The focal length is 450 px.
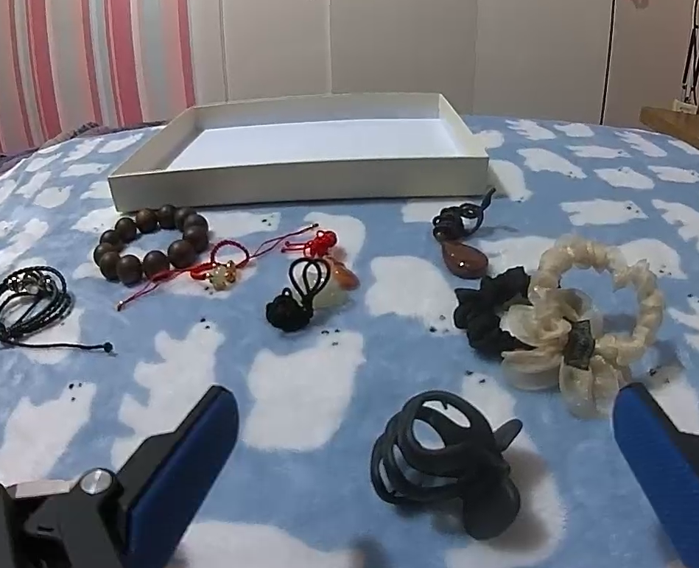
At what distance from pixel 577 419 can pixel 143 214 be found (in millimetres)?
330

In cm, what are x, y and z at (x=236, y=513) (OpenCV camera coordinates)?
(-4.6, 8.7, 15.4)

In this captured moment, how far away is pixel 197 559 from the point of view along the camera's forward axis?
0.448 ft

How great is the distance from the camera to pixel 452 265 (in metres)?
0.274

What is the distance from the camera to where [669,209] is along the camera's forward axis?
1.050 ft

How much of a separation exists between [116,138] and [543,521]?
663 millimetres

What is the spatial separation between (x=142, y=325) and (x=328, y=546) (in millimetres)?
167

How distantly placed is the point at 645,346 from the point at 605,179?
267mm

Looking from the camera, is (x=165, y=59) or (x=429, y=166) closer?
(x=429, y=166)

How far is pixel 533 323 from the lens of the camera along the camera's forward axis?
7.70 inches

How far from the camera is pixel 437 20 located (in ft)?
3.457

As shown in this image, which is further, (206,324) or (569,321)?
(206,324)

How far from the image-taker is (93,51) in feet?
5.494

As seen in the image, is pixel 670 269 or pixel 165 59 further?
pixel 165 59

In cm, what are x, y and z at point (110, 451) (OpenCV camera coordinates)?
(-11.0, 7.6, 17.5)

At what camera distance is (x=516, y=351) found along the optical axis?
19.4 cm

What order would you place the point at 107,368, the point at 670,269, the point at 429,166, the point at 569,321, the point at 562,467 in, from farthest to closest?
the point at 429,166, the point at 670,269, the point at 107,368, the point at 569,321, the point at 562,467

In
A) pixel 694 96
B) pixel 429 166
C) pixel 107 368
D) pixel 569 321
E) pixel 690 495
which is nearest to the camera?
pixel 690 495

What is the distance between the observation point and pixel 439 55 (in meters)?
1.112

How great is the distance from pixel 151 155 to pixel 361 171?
0.241 metres

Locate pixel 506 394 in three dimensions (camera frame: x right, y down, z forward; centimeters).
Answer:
(6.9, 5.1, 19.1)

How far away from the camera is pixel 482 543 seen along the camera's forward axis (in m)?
0.137

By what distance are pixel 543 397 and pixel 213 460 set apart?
149 millimetres
